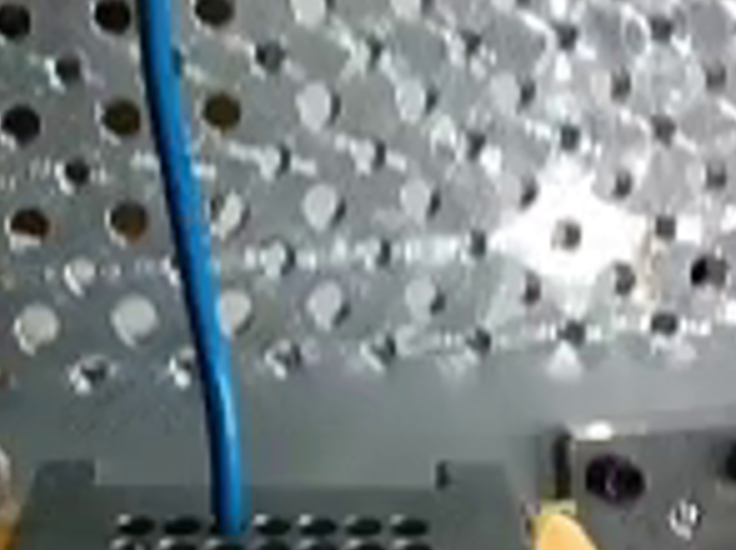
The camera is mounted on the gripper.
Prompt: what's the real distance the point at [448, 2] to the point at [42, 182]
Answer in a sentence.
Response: It comes to 8.9 centimetres.

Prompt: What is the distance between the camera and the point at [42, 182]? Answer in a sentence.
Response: The depth is 29.5 centimetres.

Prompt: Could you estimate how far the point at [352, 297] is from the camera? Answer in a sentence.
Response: That's 30.9 centimetres.

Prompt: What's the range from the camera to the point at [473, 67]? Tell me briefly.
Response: Looks like 30.9 centimetres.

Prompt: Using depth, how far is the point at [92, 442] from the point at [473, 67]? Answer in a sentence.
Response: I'd say 10.8 centimetres.

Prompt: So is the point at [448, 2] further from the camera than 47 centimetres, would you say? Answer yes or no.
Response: No

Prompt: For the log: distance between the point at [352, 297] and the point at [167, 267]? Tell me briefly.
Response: Around 3.9 centimetres, point to point.

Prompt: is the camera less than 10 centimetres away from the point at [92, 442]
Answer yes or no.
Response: No

